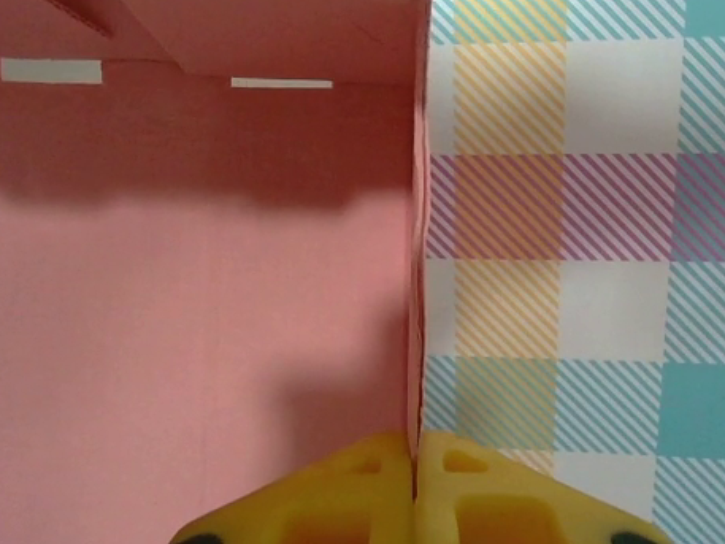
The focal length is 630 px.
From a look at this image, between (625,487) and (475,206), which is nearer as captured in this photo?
(475,206)

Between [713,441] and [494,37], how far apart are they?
0.39 metres

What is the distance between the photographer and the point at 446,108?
1.616 feet

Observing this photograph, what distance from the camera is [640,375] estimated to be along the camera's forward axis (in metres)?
0.52

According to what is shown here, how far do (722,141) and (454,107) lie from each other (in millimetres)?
211

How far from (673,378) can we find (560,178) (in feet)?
0.65

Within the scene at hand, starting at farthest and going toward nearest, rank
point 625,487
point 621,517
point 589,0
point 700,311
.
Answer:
point 625,487
point 700,311
point 589,0
point 621,517

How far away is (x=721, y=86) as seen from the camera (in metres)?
0.45

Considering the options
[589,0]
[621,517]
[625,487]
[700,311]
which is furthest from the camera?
[625,487]

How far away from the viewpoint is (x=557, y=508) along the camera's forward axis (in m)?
0.07

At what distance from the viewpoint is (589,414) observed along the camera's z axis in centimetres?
53.8

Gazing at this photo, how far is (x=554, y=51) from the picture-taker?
466mm

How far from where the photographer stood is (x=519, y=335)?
53.1 cm

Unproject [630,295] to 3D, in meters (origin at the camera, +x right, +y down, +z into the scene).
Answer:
(0.222, 0.020, 0.505)

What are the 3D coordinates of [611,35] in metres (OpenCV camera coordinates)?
(0.191, -0.181, 0.456)

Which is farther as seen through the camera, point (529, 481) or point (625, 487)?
point (625, 487)

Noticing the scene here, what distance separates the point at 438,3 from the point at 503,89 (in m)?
0.08

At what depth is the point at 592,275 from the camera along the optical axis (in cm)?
50.6

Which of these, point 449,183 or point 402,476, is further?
point 449,183

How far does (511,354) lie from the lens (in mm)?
537

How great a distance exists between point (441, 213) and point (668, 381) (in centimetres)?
24.0

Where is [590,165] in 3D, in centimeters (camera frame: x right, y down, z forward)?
(18.3, -8.5, 48.4)

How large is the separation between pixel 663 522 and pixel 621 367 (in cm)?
15.4
